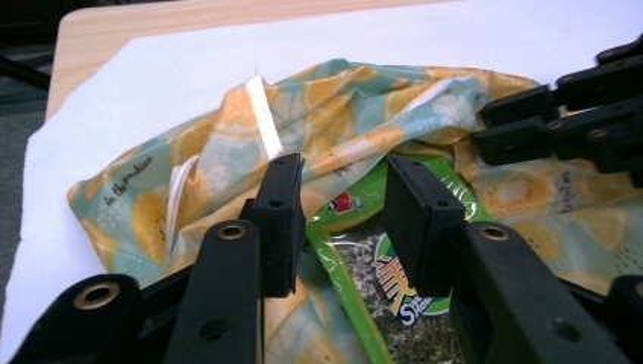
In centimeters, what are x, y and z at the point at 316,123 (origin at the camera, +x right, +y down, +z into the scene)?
(-0.2, -3.1, 17.8)

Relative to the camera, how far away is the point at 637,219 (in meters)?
0.184

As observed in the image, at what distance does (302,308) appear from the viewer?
0.511 ft

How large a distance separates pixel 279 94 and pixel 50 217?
15.3 cm

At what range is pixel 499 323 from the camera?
0.058 m

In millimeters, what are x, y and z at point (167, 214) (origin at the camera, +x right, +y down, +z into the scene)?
(-69, 15, 148)

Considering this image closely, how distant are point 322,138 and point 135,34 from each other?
263 millimetres

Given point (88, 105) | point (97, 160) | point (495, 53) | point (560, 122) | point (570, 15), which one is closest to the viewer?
point (560, 122)

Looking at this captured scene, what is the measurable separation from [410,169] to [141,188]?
0.135 meters

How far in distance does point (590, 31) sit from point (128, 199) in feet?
1.569

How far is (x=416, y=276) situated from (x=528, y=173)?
154 millimetres

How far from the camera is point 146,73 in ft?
0.878

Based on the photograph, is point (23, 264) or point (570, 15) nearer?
point (23, 264)

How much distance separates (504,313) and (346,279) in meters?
0.111

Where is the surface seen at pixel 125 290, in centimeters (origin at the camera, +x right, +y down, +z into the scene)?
(-3.6, 2.0, 6.1)

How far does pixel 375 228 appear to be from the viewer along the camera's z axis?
182 mm

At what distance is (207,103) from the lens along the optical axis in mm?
252

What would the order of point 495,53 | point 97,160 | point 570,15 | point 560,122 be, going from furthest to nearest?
point 570,15 > point 495,53 > point 97,160 > point 560,122

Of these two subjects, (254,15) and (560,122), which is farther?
(254,15)

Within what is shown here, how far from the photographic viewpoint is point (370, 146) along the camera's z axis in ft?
0.539

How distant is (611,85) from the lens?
168 mm

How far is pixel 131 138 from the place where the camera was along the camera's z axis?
22.7 centimetres

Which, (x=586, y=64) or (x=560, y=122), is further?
(x=586, y=64)
